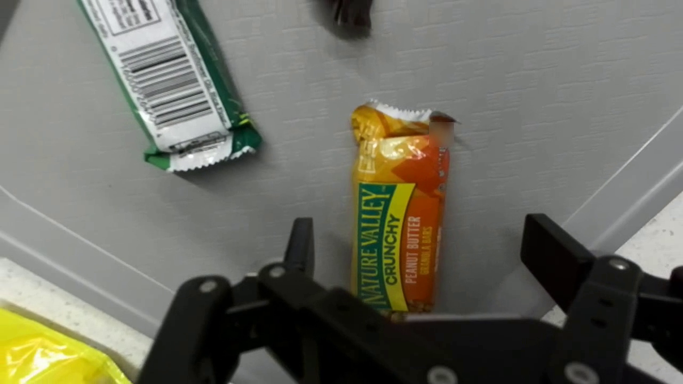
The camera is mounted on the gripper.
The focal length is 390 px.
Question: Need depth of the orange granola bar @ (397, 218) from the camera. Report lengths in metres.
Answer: 0.175m.

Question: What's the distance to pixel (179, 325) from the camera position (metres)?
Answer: 0.091m.

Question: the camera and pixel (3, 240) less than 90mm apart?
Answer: No.

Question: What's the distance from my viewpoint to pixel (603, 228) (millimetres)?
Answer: 190mm.

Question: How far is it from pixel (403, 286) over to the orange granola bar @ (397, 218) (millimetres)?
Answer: 35mm.

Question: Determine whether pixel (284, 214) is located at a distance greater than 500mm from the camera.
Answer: No.

